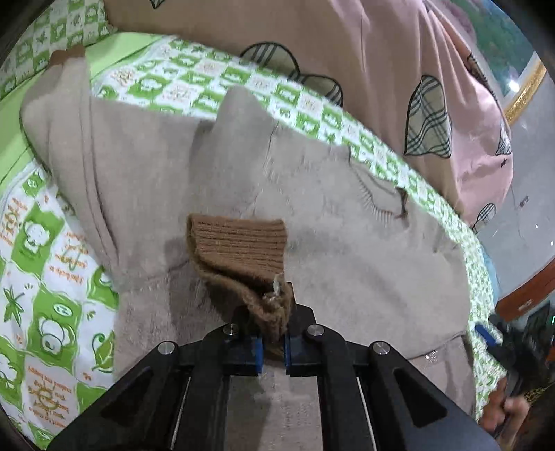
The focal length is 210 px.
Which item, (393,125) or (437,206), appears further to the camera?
(437,206)

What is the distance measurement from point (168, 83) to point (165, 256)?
0.730ft

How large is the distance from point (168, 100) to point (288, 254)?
21.3cm

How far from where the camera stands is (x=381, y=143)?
0.392m

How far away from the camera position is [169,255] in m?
0.124

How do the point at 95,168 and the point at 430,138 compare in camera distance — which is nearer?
the point at 95,168

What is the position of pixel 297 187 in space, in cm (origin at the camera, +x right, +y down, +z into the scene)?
(2.4, -4.5, 20.9)

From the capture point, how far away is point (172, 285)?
0.384ft

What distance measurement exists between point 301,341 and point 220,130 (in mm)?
152

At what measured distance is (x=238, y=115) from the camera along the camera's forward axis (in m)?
0.155

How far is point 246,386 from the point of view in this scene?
10.8cm

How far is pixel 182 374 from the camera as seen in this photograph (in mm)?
65

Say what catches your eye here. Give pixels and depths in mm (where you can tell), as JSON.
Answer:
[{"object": "pink quilt", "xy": [399, 69], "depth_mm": 265}, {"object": "beige knit sweater", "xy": [347, 250], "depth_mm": 207}, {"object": "bed sheet", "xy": [52, 278]}]

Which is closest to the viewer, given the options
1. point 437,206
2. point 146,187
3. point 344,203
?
point 146,187

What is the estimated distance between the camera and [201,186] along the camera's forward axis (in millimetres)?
147

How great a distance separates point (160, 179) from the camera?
14.4cm

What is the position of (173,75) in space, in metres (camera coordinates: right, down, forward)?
(-0.133, -0.209, 0.205)
